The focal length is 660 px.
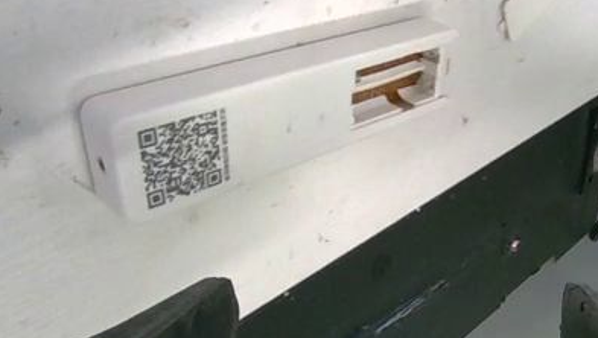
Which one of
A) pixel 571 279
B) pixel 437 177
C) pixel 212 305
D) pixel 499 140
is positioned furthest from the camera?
pixel 571 279

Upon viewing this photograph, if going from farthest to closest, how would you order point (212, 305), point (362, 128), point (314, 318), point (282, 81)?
point (314, 318)
point (362, 128)
point (282, 81)
point (212, 305)

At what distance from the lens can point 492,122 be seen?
35.3 cm

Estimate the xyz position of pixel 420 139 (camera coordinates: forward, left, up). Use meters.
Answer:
(0.316, -0.059, 0.014)

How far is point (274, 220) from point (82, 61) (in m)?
0.102

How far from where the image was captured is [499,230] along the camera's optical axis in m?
0.407

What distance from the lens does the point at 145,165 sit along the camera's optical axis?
198 millimetres

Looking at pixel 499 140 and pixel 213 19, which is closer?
pixel 213 19

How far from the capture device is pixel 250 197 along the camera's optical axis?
258 mm

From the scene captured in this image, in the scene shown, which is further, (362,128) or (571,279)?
(571,279)

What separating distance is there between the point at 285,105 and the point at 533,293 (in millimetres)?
343

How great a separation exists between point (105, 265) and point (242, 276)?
0.198 feet

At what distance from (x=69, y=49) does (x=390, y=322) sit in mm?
228

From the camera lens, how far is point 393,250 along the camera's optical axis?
0.336 meters

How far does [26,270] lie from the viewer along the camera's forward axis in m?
0.212

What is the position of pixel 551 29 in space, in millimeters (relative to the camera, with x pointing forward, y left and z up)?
(357, -141, 79)

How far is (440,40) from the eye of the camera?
0.265 m

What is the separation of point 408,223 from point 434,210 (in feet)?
0.069

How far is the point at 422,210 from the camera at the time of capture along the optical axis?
0.341 meters

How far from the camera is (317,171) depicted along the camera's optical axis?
277mm

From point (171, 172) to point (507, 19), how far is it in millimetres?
199

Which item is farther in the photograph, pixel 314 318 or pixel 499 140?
pixel 499 140

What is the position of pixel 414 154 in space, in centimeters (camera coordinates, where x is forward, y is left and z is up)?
(31.8, -5.7, 0.7)
